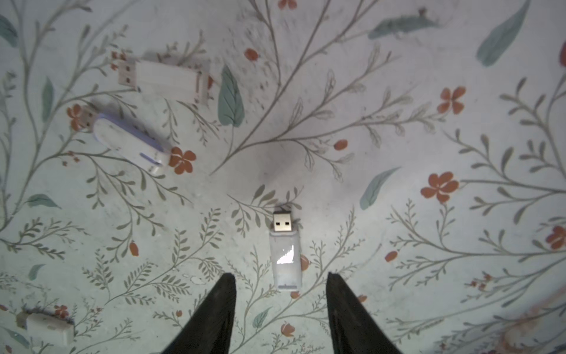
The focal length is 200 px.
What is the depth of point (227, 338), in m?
0.085
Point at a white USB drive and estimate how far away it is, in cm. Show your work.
Pixel: (284, 236)
Edges: (282, 212), (289, 291)
Size in pixels = √((289 - 282)² + (291 - 212)²) = 79 px
True size ≈ 5.4 cm
Depth = focal length × true size / size in pixels = 200 × 5.4 / 79 = 13.7 cm
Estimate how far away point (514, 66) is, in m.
0.104
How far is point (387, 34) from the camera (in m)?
0.106
